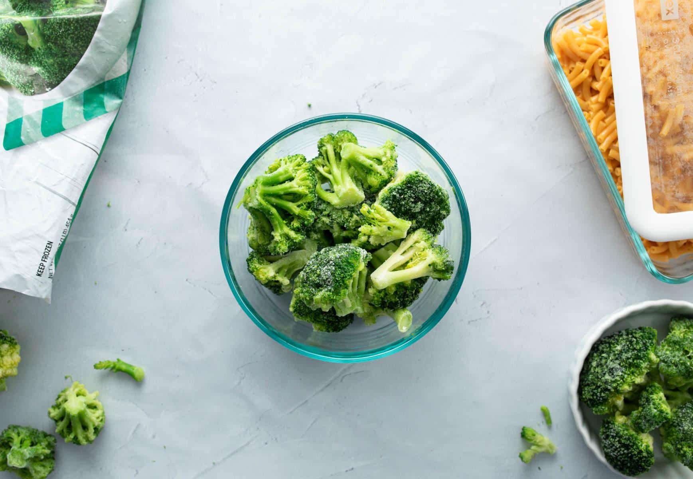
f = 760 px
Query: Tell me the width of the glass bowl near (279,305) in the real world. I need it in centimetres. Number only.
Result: 16.7
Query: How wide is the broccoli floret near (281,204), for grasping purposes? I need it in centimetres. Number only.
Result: 4.5
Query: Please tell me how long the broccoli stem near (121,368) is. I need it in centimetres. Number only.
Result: 3.6
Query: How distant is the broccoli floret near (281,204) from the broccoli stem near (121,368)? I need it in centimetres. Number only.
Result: 19.0
